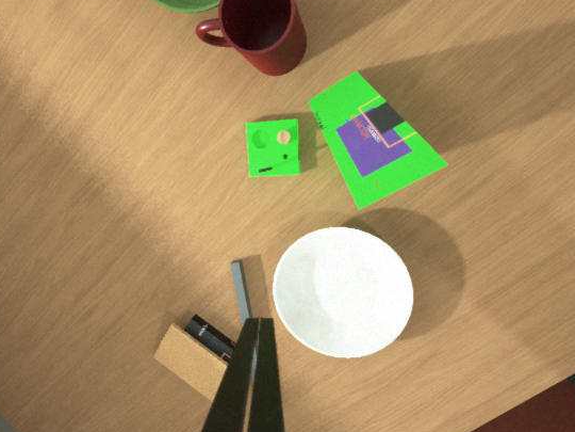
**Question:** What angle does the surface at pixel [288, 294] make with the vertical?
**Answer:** 53 deg.

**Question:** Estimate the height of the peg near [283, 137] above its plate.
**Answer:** 0.3 in.

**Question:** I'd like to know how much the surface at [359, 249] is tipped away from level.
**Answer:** 31 deg.

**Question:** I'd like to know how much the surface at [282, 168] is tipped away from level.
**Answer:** 0 deg.

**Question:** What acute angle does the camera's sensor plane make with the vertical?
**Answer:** 75 deg.

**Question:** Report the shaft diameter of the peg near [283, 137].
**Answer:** 0.6 in.

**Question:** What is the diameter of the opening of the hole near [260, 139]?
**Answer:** 0.9 in.

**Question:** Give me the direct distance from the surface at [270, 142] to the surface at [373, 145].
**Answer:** 5.9 in.

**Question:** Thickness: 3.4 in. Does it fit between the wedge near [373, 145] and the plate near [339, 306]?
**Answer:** No.

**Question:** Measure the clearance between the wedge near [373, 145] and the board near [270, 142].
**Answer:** 0.8 in.

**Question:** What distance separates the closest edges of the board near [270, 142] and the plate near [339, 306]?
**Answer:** 2.6 in.

